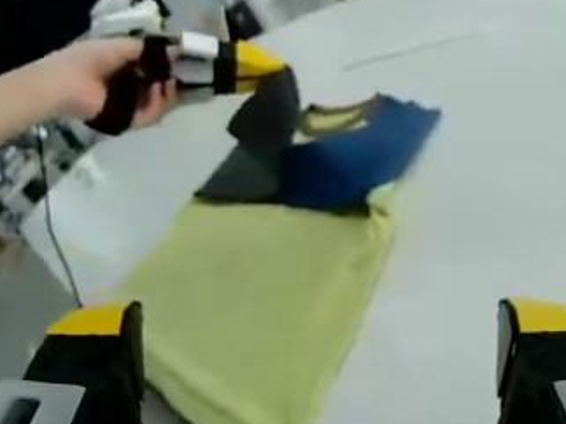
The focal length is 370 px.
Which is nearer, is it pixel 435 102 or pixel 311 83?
pixel 435 102

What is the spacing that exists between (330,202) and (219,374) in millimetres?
192

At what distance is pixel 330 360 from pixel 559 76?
1.152ft

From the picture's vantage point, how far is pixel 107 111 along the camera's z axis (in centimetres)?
28.0

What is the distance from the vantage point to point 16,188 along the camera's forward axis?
16.049ft

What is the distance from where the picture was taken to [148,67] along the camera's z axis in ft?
0.941

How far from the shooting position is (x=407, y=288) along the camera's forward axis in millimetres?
252

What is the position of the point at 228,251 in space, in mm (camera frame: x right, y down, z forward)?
(-60, 45, 410)

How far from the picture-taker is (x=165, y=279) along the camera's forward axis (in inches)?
17.33

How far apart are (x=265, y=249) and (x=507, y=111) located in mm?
280

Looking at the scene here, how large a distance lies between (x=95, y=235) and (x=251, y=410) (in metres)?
0.602

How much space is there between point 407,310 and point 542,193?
0.435 ft

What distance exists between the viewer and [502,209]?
0.245 m

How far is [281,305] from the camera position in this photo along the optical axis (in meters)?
0.309

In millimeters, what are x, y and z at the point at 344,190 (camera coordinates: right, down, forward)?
(60, -21, 363)

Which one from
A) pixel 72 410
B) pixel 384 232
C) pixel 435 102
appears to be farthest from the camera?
pixel 435 102

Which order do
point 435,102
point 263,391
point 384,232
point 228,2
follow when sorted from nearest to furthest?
point 263,391 → point 384,232 → point 435,102 → point 228,2

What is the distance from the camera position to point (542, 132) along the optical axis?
264 mm

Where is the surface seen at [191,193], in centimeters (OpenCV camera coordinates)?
(-14.7, -2.7, 58.9)

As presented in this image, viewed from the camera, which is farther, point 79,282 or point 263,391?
point 79,282

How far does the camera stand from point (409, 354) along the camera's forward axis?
215mm

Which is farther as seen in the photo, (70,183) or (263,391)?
(70,183)

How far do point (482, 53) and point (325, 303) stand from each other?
14.93 inches
